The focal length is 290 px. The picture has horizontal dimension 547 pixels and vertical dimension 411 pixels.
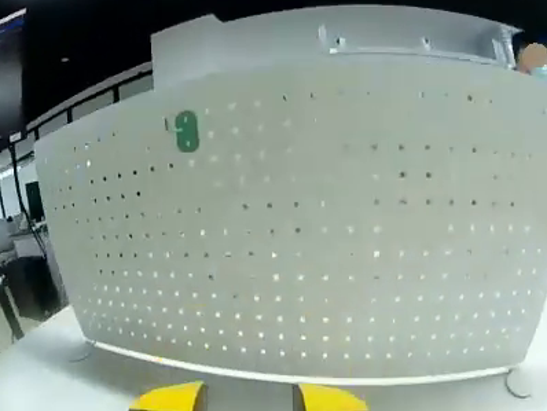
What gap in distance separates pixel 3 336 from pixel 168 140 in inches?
109.96

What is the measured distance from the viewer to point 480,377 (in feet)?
0.869

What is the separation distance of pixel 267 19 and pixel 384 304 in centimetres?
306.7

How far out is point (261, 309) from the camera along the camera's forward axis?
12.21 inches

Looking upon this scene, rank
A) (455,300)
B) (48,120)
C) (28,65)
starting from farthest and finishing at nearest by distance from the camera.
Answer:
(48,120) → (28,65) → (455,300)

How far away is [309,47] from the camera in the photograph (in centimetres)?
255.5

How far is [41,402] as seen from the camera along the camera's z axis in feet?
0.808

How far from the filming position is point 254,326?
31.7 cm

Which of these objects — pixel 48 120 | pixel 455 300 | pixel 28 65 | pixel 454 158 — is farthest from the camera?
pixel 48 120

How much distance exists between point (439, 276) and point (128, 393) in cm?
41.4

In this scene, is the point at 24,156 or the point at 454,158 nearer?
the point at 454,158

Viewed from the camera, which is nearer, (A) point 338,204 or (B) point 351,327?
(A) point 338,204

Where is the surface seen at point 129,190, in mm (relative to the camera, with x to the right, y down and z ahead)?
(-169, -22, 315)

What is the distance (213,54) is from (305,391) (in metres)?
3.055

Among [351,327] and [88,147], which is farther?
[88,147]

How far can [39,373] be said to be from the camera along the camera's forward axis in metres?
0.308

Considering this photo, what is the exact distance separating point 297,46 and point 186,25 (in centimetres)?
117.1

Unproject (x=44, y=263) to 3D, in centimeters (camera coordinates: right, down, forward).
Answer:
(-200.8, 43.7, 194.4)

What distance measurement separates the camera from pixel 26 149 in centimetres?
404.8

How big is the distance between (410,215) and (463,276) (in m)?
0.095

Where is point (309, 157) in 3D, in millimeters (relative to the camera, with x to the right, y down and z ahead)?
(34, -45, 267)

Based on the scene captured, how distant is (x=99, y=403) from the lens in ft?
0.888

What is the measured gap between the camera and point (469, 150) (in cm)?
23.2
